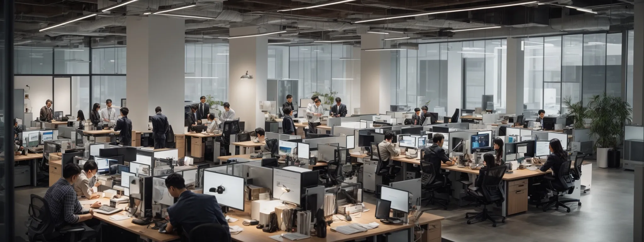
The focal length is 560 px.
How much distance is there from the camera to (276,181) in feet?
19.6

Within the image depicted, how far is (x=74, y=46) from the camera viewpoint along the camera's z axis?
19.5m

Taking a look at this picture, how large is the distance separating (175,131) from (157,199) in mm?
8386

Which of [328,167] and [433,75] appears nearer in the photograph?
[328,167]

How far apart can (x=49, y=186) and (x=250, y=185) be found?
237 inches

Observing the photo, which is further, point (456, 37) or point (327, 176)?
point (456, 37)

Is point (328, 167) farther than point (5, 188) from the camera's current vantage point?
Yes

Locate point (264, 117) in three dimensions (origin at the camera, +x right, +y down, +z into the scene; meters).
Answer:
(-1.67, -0.10, 16.39)

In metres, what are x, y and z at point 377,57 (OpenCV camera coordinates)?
(1.83, -2.08, 18.48)

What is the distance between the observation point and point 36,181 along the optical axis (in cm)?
1072

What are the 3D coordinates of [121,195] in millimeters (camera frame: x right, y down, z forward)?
(-2396, 894, 6703)

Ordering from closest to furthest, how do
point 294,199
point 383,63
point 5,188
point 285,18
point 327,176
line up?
point 5,188 < point 294,199 < point 327,176 < point 285,18 < point 383,63

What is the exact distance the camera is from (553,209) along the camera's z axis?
29.9ft

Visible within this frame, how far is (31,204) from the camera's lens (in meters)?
5.72

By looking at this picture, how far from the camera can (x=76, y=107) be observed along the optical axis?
2050cm

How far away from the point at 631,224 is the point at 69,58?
1806 centimetres

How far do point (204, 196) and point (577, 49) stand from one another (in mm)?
14848

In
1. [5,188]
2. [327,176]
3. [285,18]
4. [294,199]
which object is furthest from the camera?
[285,18]

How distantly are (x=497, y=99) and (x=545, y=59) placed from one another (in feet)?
8.30

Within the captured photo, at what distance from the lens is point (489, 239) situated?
7.30m

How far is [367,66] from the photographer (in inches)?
738

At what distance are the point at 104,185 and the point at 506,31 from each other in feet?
40.1

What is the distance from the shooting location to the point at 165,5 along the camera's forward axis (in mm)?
10922
